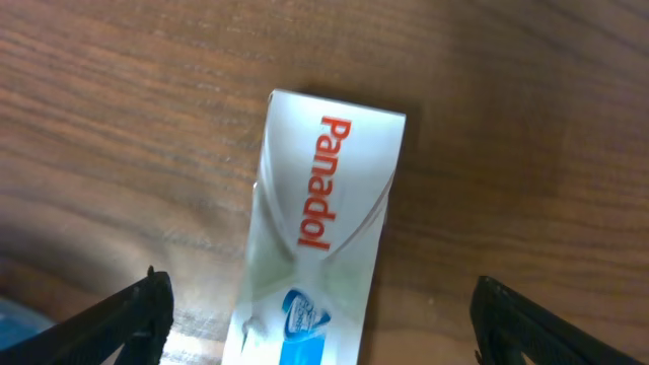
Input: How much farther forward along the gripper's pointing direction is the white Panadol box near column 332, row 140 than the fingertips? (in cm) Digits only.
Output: 4
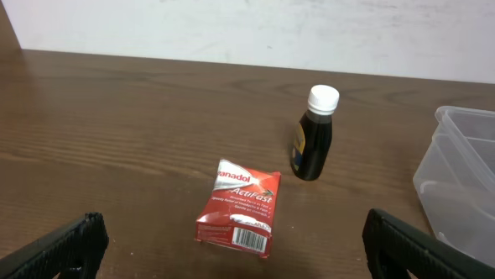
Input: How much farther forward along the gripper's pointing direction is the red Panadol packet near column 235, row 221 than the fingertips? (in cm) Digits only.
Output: 11
